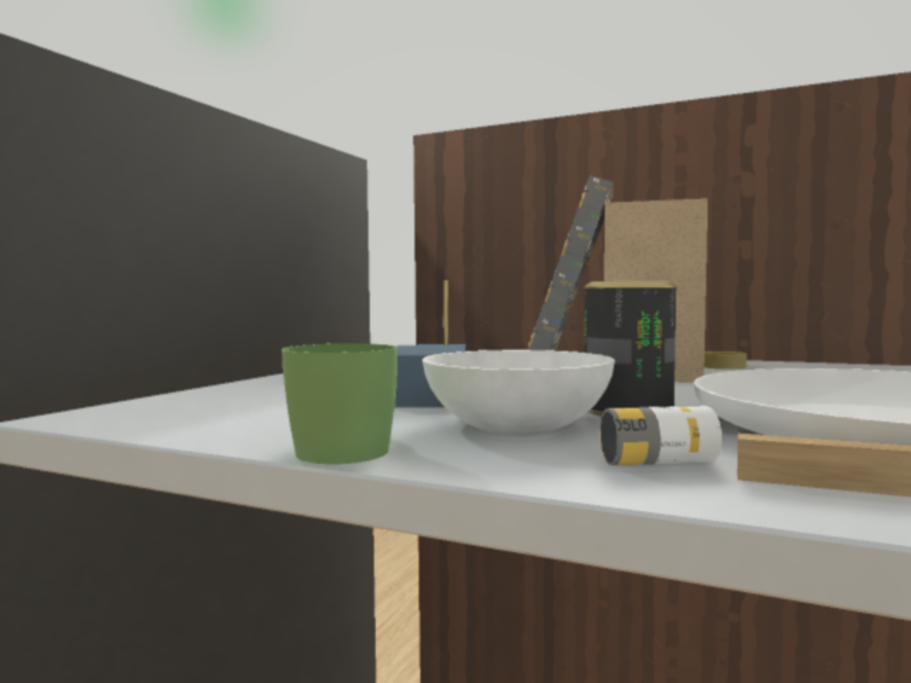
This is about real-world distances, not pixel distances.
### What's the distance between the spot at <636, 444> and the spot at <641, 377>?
152 mm

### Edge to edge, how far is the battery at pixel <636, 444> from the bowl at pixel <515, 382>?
40 mm

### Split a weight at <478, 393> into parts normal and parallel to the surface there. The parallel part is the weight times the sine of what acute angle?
67°

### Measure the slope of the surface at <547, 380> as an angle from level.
79°

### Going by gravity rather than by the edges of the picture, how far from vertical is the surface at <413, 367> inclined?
0°

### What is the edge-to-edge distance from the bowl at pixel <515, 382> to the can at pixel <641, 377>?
4 mm

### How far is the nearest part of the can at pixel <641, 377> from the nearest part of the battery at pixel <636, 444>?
107 mm

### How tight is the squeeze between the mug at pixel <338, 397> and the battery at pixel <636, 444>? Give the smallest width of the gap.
129 mm

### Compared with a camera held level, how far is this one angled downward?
4°

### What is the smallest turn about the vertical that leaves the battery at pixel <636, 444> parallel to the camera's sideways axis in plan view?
5°

